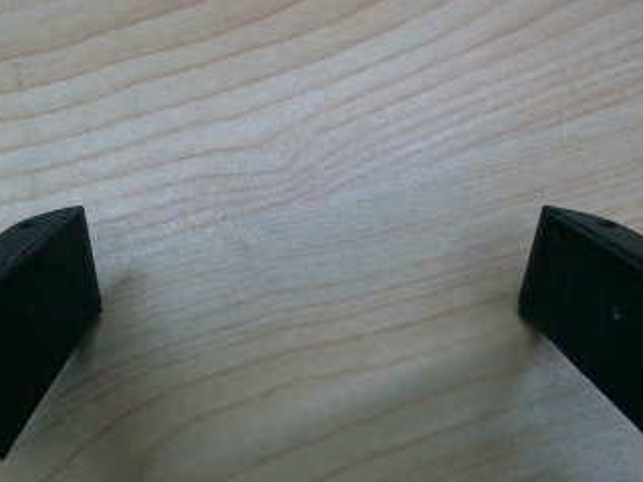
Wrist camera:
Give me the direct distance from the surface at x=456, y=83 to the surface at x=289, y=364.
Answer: 9.9 cm
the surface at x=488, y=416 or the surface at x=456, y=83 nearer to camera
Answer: The surface at x=488, y=416
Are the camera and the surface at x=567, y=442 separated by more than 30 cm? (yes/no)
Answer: No
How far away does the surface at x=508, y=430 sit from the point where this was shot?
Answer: 12.0 cm
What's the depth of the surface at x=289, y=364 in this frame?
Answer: 11.8 cm
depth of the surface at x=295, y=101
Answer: 13.4 cm
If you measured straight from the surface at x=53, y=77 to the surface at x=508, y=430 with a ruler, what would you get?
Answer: 16.6 cm
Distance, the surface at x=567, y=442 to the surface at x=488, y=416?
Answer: 2.2 cm
